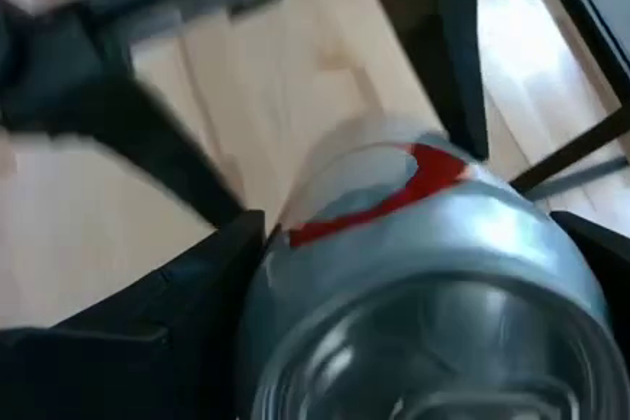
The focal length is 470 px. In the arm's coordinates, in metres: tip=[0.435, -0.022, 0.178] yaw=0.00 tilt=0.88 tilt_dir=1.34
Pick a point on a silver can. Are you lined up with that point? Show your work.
Silver can: at (426, 316)
Where the gripper would land if lowered straight down: (425, 236)
Offset right in the image ≈ -0.013 m
Offset up in the image ≈ -0.024 m
Image right, in the arm's axes = (cos(yaw), sin(yaw)) = (cos(0.00), sin(0.00)) = (1.000, 0.000)
Image up, in the arm's axes = (-sin(yaw), cos(yaw)) = (0.000, 1.000)
Move = offset right * image right + offset up * image up = -0.013 * (1.000, 0.000) + (-0.024) * (0.000, 1.000) = (-0.013, -0.024) m
New position = tip + move = (0.435, -0.022) + (-0.013, -0.024) = (0.422, -0.046) m
Length of the move = sqrt((-0.013)^2 + (-0.024)^2) = 0.027 m
Lined up (within 0.02 m)? 0.027 >= 0.02, so no
